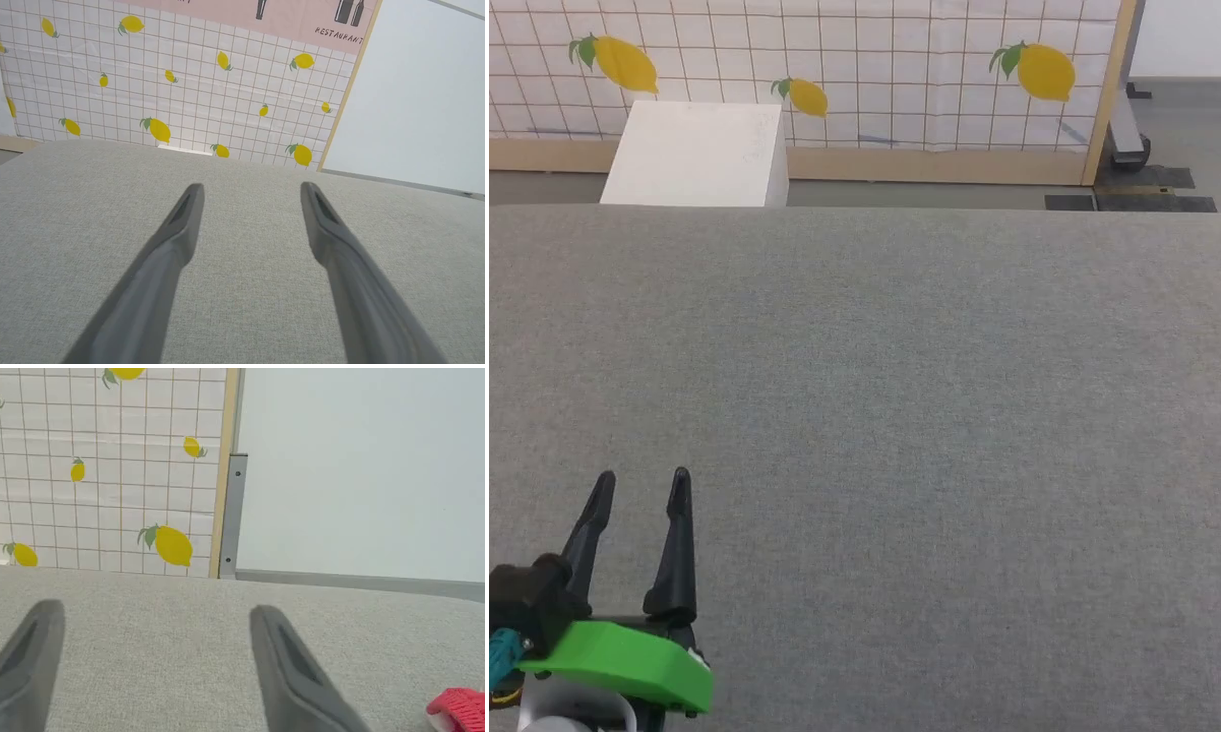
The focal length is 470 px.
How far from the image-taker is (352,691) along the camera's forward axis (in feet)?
1.12

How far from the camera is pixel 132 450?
3.003ft

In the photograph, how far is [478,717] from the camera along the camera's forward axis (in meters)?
0.29

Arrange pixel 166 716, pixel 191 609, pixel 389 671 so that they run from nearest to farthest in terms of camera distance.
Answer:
pixel 166 716 → pixel 389 671 → pixel 191 609

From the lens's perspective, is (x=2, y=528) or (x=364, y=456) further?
(x=364, y=456)

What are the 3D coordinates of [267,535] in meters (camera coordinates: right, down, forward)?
(0.055, -0.034, 1.158)

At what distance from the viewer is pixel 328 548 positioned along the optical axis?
46.65 inches

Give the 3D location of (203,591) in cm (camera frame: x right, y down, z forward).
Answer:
(-3.8, 4.1, 46.6)

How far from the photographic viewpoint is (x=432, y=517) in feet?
3.86

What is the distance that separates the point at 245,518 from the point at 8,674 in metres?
1.06

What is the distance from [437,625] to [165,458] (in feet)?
2.01

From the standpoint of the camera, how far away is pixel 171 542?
3.248ft

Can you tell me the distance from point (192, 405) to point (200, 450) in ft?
0.28

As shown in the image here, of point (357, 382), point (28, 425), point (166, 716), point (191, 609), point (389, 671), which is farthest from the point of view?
point (357, 382)

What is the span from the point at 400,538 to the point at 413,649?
81.1cm

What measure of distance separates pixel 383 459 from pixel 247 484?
0.29 m

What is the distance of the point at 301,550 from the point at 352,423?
0.986ft

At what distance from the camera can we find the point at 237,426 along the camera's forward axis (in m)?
1.05

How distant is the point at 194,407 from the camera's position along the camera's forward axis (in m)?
0.90

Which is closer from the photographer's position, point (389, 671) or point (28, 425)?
point (389, 671)

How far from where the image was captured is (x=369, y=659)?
0.39 metres

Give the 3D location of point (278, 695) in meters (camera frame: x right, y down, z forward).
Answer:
(0.006, 0.027, 0.090)
